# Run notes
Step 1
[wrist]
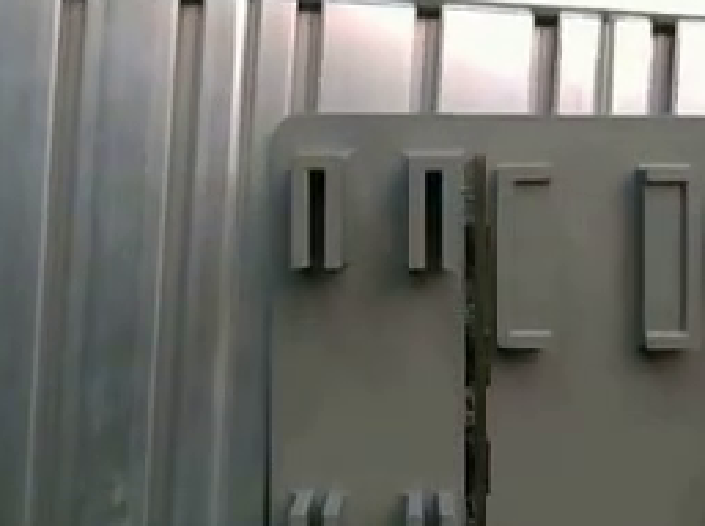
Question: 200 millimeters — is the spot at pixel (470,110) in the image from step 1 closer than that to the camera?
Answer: No

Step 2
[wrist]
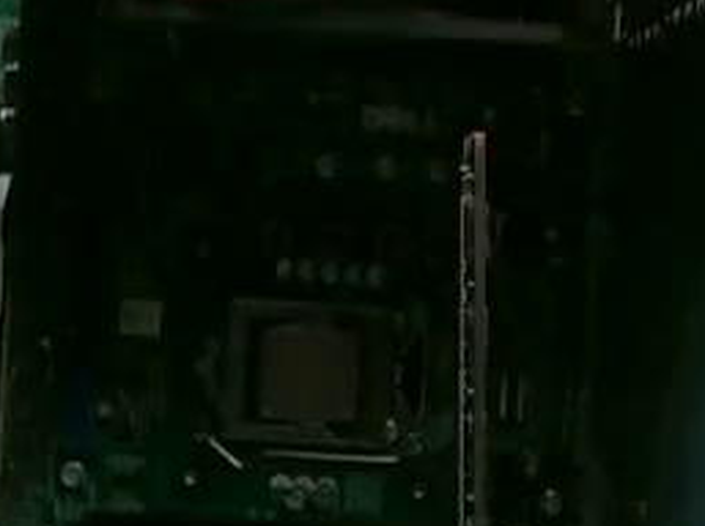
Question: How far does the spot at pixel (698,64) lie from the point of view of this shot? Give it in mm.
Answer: 260

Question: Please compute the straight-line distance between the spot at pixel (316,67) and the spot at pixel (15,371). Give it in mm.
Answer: 134

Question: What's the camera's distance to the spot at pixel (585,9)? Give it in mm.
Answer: 342

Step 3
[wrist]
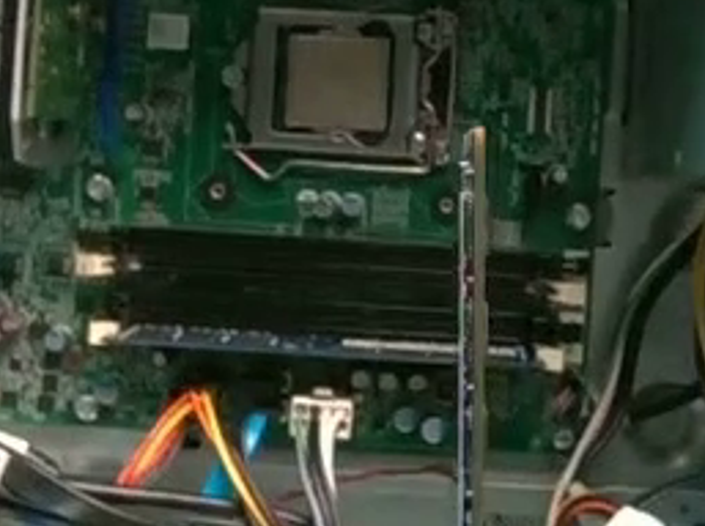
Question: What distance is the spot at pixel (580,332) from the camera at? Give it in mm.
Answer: 342

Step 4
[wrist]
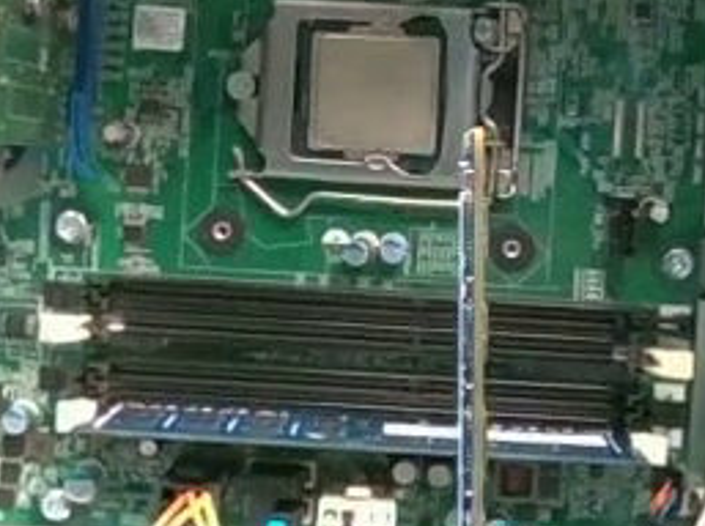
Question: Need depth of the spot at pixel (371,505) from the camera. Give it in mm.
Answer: 267

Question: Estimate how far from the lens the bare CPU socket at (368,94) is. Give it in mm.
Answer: 275

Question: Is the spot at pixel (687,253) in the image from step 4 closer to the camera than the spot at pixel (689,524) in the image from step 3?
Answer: Yes

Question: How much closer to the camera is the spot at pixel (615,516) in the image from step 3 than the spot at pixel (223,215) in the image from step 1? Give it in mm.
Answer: 59

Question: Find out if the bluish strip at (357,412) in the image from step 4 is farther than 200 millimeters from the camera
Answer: Yes

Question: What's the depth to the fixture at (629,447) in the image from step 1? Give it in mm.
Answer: 357

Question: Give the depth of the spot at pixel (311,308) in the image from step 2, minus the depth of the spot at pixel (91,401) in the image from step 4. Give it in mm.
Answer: 86

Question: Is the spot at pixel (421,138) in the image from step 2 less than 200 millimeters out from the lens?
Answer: No

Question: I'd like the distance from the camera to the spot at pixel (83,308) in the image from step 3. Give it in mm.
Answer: 346

